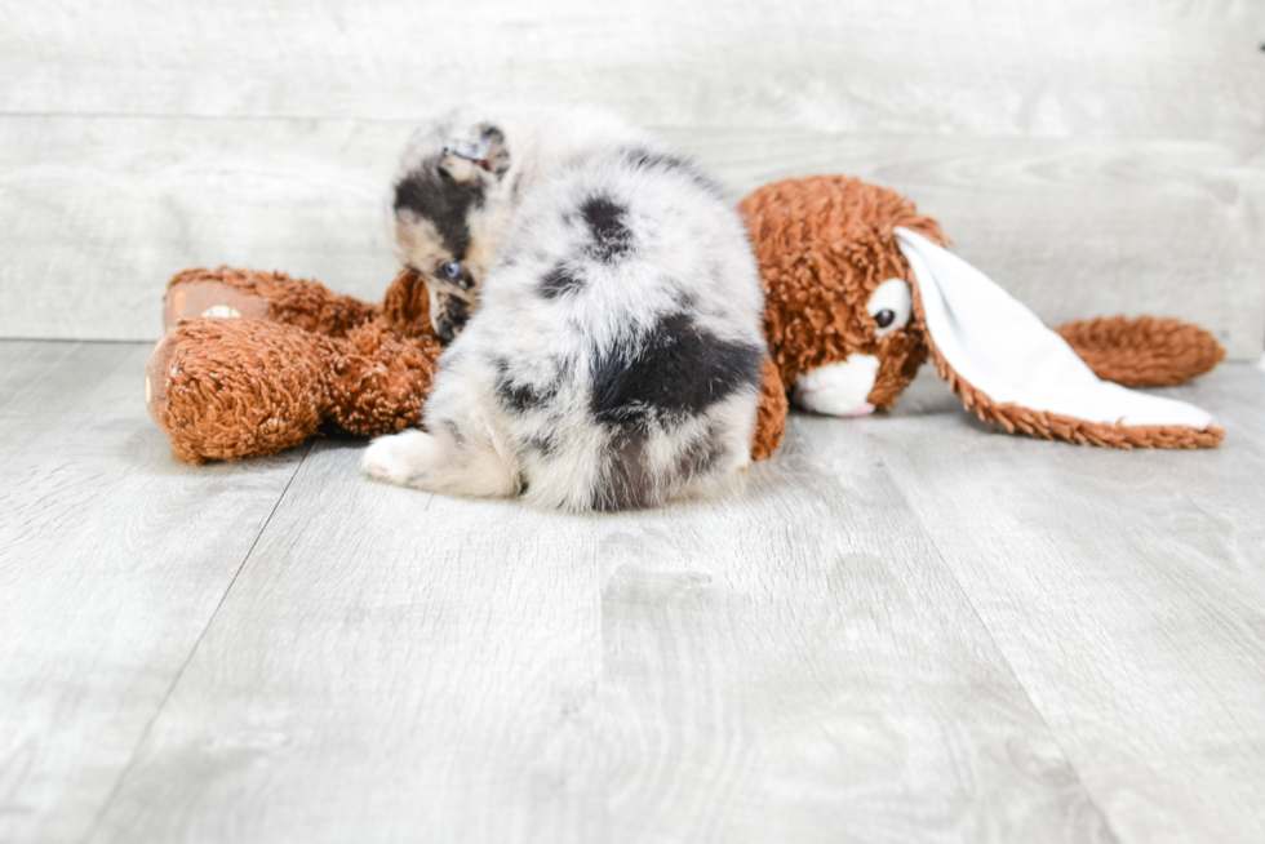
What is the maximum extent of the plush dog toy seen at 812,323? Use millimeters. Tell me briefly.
Roughly 504 mm.
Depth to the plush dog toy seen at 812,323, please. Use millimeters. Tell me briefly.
Estimated at 728 mm.
